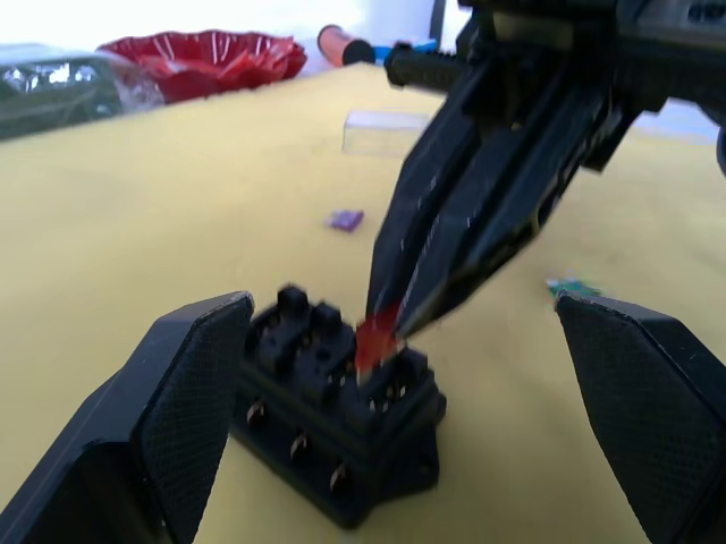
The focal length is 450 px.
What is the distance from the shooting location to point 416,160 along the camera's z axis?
112mm

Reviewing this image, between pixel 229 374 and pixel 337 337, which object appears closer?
pixel 229 374

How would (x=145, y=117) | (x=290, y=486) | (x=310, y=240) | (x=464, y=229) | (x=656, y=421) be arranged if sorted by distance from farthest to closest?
(x=145, y=117), (x=310, y=240), (x=290, y=486), (x=464, y=229), (x=656, y=421)

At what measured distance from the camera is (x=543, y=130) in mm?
105

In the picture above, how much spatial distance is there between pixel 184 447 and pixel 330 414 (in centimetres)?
6.7

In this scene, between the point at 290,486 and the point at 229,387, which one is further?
the point at 290,486

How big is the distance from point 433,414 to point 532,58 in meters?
0.11

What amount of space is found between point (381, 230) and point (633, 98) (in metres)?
0.07

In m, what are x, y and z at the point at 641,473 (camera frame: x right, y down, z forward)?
(0.046, 0.034, 0.072)

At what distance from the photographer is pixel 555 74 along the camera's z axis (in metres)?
0.11

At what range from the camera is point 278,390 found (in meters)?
0.14

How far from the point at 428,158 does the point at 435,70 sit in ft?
0.17

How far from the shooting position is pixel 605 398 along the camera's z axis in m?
0.08

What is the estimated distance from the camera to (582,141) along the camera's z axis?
4.10 inches

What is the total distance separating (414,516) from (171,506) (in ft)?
0.28

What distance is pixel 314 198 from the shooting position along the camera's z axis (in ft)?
0.95

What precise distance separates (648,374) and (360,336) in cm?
6.2

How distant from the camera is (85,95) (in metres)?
0.40

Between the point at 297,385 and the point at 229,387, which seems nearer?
the point at 229,387

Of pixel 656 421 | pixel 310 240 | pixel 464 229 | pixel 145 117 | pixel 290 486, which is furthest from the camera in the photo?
pixel 145 117

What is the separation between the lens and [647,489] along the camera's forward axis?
2.77 inches

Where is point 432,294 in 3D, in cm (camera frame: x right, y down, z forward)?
(1.5, 0.6, 9.6)

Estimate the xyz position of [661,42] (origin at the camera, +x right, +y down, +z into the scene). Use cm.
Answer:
(6.4, -4.7, 9.5)
